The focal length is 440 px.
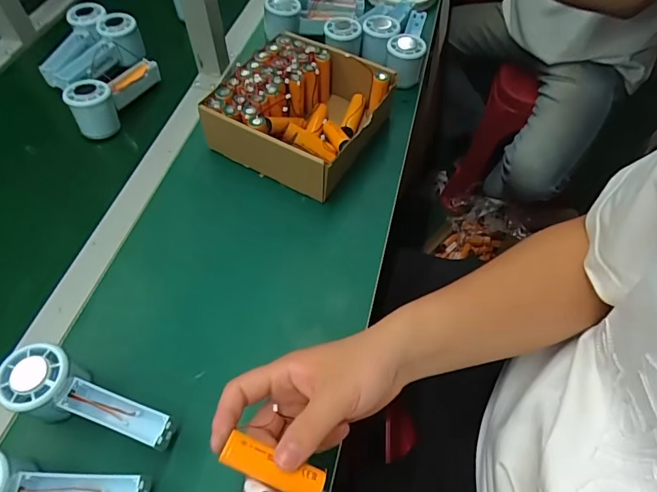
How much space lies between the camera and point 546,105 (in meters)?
1.025

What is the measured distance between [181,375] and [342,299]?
18.1 cm

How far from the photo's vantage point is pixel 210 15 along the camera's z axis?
0.610 meters

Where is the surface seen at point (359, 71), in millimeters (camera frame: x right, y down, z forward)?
(41, -231, 581)

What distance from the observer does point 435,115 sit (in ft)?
4.257

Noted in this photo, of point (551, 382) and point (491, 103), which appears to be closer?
point (551, 382)

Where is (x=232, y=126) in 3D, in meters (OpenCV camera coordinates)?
(-0.114, -0.142, 0.524)

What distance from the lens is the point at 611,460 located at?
0.322 meters

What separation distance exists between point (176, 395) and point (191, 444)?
0.047m

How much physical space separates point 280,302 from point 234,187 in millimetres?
180

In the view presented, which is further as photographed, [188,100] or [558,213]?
[558,213]

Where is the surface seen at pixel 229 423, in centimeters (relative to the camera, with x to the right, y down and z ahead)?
(-6.9, 12.4, 30.6)

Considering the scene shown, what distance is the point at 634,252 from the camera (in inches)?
13.36

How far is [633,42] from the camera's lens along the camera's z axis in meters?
1.003

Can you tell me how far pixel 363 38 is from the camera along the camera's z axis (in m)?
0.671

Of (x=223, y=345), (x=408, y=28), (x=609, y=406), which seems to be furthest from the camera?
(x=408, y=28)

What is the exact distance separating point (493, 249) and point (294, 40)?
2.811ft

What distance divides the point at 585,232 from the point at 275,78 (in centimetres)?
39.5

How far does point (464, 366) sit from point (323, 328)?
0.487ft

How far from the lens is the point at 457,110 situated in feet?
4.323

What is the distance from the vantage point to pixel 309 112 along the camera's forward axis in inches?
24.87

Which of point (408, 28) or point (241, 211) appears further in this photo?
point (408, 28)

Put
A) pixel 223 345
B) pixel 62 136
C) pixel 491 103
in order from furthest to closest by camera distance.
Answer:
pixel 491 103, pixel 62 136, pixel 223 345
